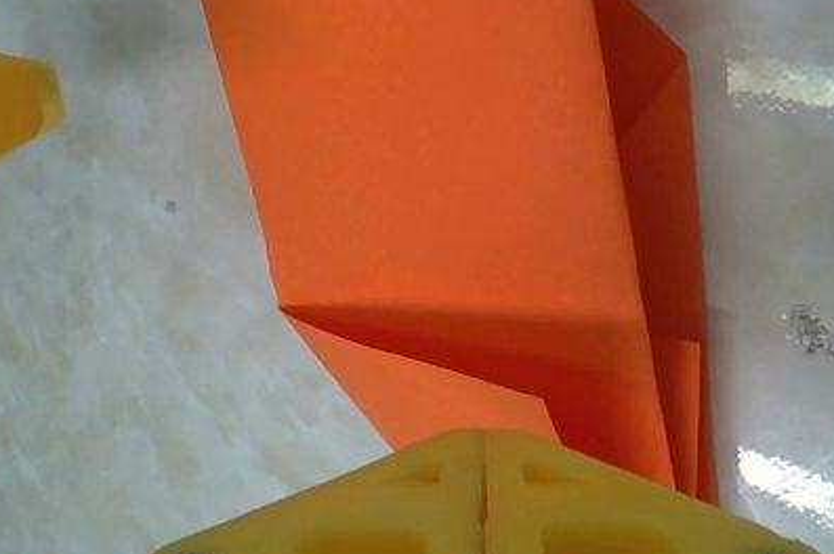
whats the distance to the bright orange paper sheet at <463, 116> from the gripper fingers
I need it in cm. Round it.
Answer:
6 centimetres
